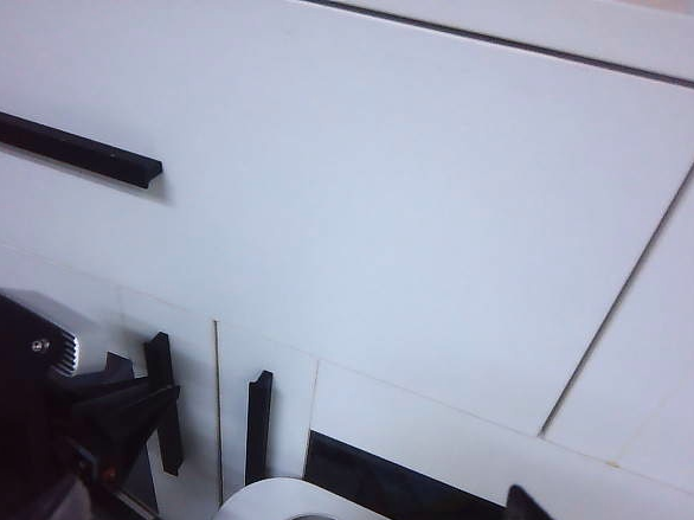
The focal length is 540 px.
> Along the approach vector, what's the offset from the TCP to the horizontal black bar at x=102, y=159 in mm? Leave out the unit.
195
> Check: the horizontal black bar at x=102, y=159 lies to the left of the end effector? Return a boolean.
true
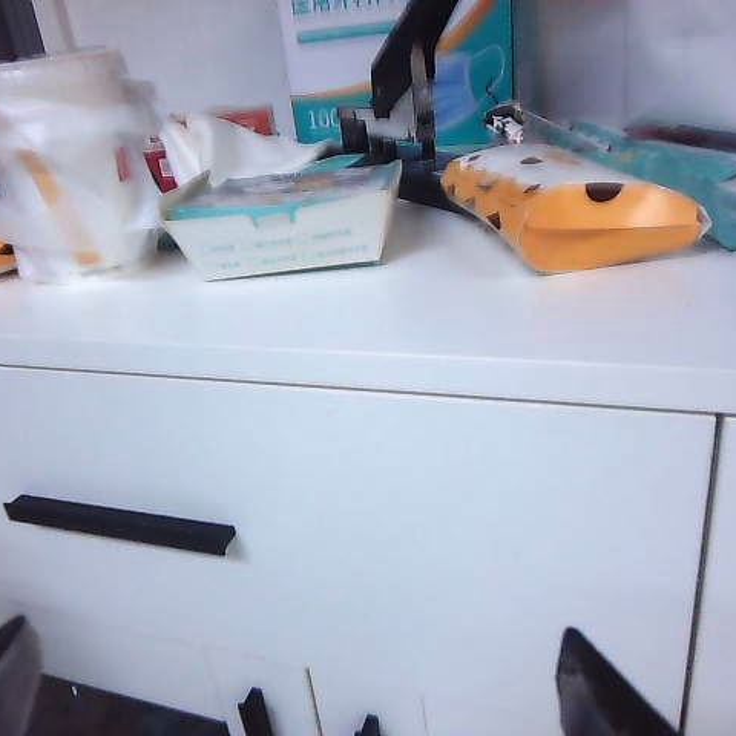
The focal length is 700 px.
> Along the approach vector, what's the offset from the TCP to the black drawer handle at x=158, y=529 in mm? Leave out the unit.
212
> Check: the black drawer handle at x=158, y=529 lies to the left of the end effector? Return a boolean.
true
